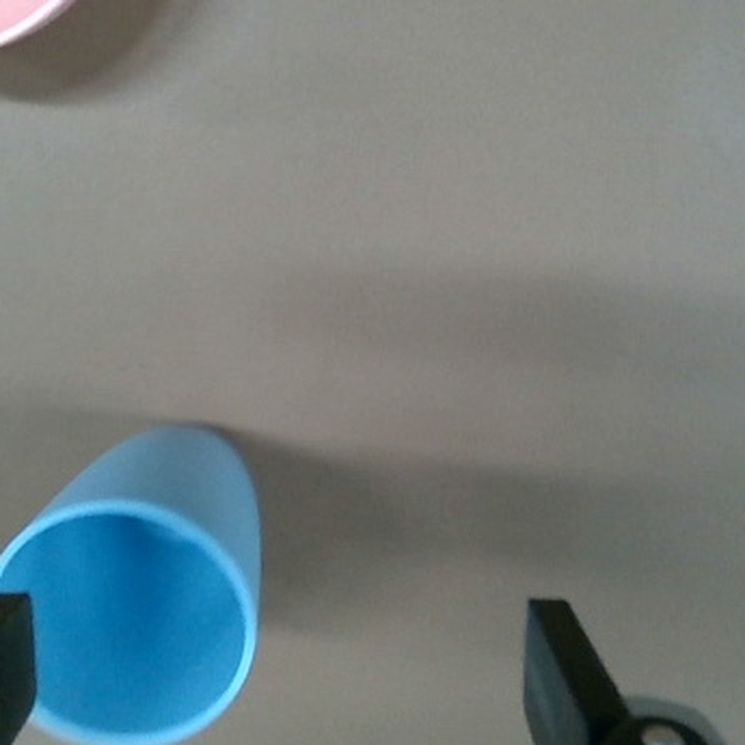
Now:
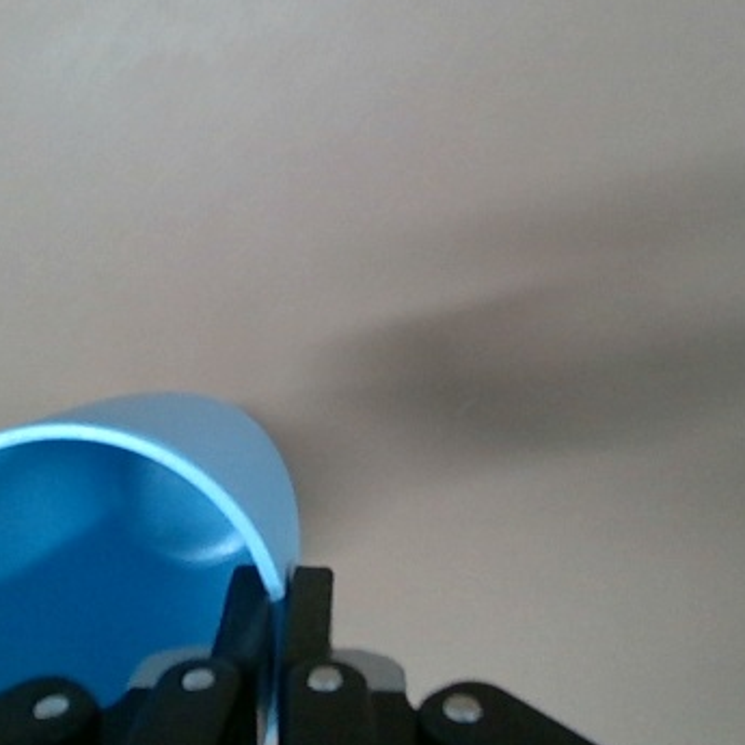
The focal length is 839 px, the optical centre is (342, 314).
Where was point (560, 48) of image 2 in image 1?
out of view
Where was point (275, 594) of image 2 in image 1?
on the gripper
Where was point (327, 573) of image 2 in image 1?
on the gripper
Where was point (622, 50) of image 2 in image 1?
out of view
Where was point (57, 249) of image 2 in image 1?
out of view
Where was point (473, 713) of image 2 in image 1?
on the gripper
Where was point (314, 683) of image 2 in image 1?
on the gripper
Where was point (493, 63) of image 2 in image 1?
out of view
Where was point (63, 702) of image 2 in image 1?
on the gripper
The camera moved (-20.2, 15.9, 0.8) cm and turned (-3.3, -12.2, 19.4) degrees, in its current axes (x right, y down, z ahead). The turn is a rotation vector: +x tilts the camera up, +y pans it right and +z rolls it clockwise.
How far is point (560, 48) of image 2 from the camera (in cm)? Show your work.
Match in image 1: out of view, so can't triangulate
Depth by eye: about 35.6 cm
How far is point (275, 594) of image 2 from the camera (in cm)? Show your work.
Match in image 1: it moves with the camera, so can't triangulate
Depth by eye: about 14.7 cm
